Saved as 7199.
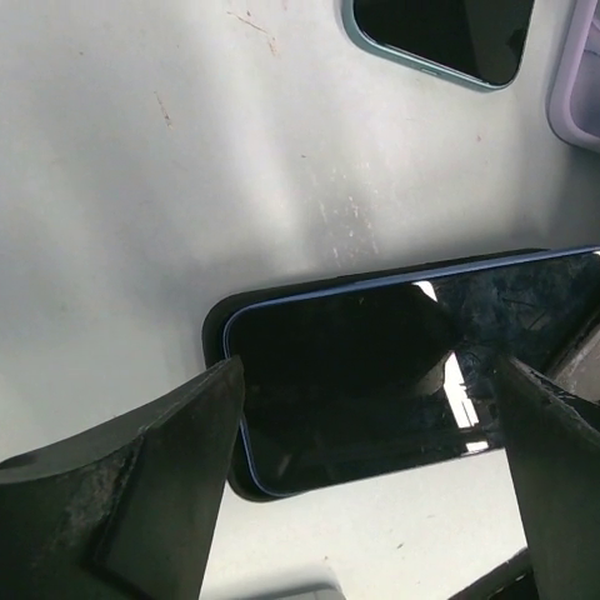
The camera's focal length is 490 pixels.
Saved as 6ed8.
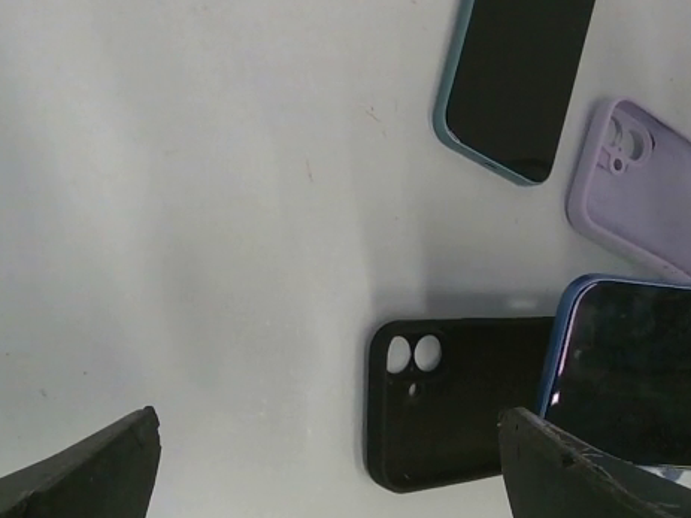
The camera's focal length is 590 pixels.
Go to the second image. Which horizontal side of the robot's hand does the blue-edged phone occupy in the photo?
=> Right.
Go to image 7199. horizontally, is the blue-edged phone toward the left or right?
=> Right.
